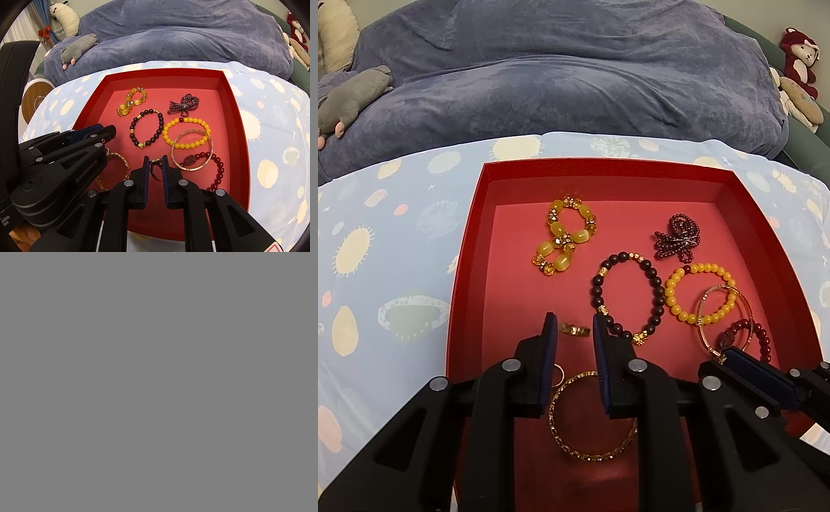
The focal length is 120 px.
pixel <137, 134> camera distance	192 mm
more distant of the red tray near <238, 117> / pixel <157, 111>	pixel <157, 111>
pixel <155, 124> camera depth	196 mm
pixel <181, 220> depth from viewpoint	113 mm
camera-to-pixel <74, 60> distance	710 mm
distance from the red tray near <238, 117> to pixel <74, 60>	1145 mm
